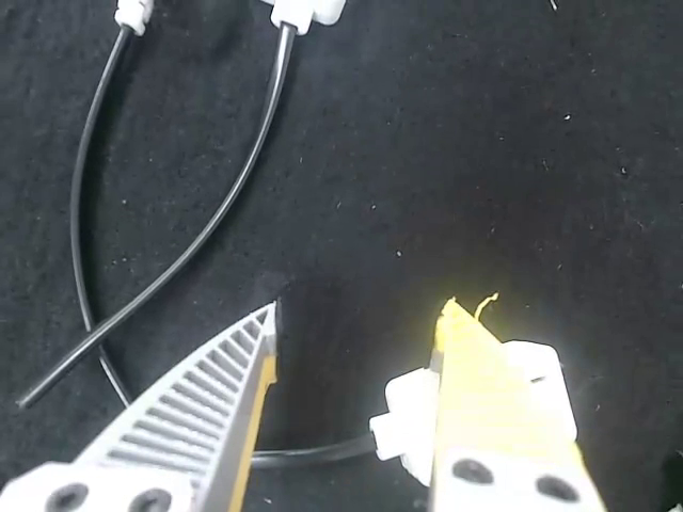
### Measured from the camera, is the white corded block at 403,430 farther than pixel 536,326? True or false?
False

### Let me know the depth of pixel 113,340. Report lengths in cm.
13.8cm

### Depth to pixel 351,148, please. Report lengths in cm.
15.7cm

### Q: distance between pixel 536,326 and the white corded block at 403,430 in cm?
5.9cm

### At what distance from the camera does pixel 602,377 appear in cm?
16.4cm

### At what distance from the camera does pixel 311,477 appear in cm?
14.4cm

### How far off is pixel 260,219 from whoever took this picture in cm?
14.9cm

